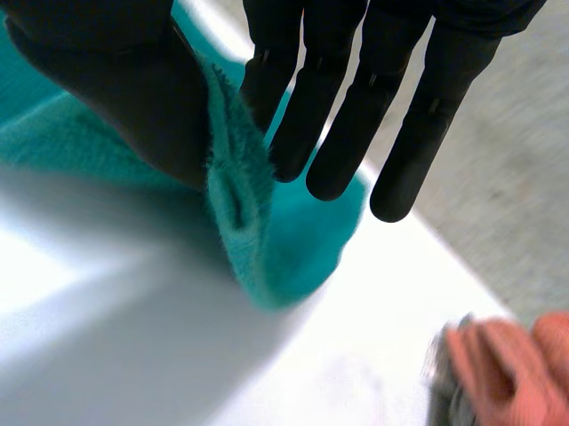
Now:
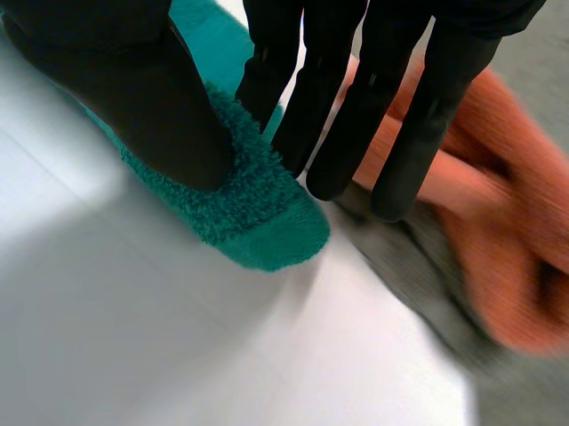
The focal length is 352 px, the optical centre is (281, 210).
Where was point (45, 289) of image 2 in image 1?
out of view
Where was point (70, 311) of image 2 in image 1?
out of view
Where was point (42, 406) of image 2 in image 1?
out of view
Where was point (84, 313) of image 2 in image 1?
out of view
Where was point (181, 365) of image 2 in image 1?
out of view
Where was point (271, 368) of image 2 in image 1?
out of view
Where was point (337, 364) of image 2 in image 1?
out of view
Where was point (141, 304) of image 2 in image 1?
out of view
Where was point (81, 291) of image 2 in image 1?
out of view
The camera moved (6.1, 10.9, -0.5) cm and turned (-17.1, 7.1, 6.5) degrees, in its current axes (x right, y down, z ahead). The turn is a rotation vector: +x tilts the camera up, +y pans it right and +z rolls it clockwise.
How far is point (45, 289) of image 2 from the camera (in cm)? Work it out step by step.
In image 1: out of view, so can't triangulate
Estimated depth ≈ 12.3 cm
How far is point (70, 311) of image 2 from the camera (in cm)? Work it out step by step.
In image 1: out of view, so can't triangulate
Estimated depth ≈ 12.4 cm
